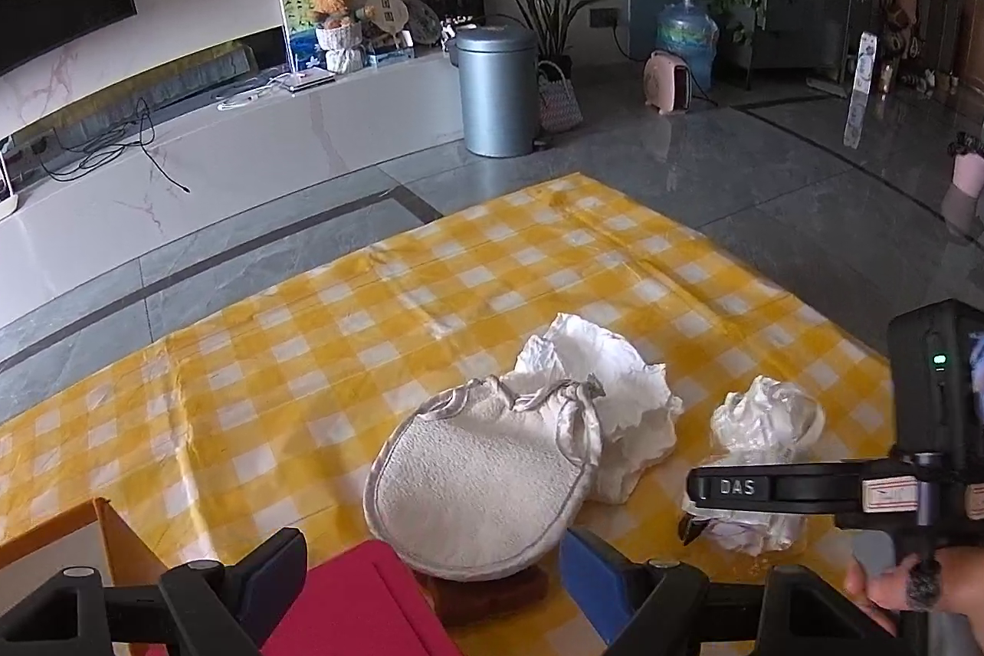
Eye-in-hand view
Question: What does the white drawstring bag at pixel (483,479) measure across? In meters, please. Roughly is fine.
Answer: 0.13 m

Question: Can you tell me which is farther away, the white plastic bag at pixel (772,424) or the yellow cloth?
Answer: The yellow cloth

